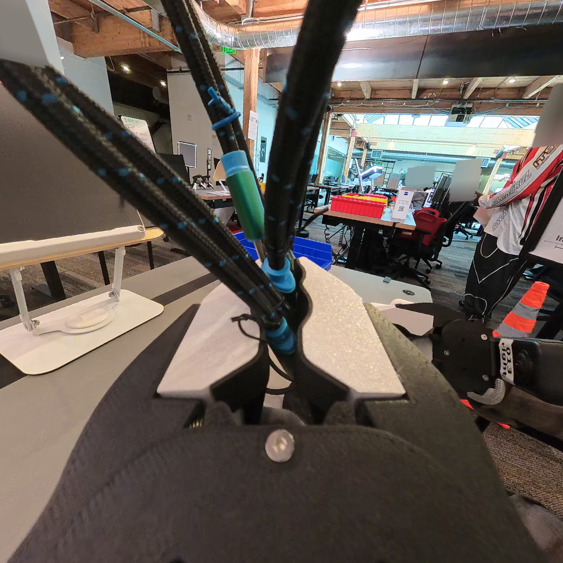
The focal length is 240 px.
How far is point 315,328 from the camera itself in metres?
0.082

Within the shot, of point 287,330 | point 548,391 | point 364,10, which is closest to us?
point 287,330

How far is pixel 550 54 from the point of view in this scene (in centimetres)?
273.8

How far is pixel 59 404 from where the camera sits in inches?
11.98

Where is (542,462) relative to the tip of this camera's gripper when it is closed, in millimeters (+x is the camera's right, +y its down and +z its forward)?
(1148, 809, 899)

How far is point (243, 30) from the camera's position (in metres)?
3.444

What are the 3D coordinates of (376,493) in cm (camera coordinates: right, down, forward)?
(1.7, 3.8, 4.3)

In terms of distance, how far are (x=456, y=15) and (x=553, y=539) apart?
4.240 m

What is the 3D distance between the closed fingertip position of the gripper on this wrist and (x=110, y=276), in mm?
2565

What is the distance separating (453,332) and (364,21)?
426.4 centimetres

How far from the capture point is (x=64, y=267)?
7.252 feet

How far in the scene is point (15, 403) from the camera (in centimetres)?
30.0

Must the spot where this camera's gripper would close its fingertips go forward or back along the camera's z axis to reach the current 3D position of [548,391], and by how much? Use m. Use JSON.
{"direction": "forward", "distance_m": 0.023}

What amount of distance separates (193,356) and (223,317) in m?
0.018

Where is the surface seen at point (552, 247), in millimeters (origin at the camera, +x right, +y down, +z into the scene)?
(595, -74, 519)

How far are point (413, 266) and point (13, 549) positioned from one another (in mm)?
3498

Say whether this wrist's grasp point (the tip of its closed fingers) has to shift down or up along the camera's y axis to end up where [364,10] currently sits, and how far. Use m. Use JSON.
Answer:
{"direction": "up", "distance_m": 3.299}

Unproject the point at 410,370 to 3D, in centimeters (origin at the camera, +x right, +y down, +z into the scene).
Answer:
(3.7, 2.6, 6.8)

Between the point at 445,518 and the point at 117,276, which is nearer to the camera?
the point at 445,518

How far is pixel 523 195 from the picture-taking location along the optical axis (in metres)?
1.439

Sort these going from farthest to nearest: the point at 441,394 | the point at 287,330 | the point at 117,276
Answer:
the point at 117,276, the point at 287,330, the point at 441,394

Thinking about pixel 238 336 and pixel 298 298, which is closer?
pixel 238 336

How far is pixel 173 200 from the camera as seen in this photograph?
0.057m

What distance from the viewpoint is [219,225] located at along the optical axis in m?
0.065

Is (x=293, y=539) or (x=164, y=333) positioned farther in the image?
(x=164, y=333)

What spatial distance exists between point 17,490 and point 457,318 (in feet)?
1.540

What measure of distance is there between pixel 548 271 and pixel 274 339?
294.8 cm
